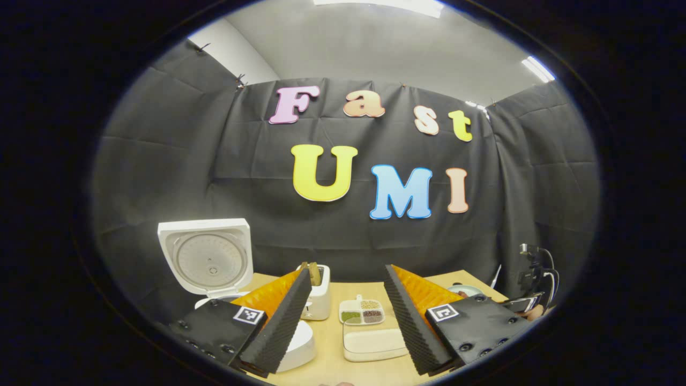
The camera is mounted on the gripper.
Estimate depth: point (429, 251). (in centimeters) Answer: 88.8 cm.
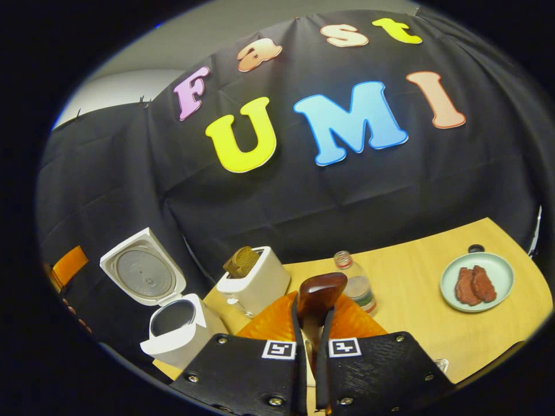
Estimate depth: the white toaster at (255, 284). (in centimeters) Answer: 47.1 cm.
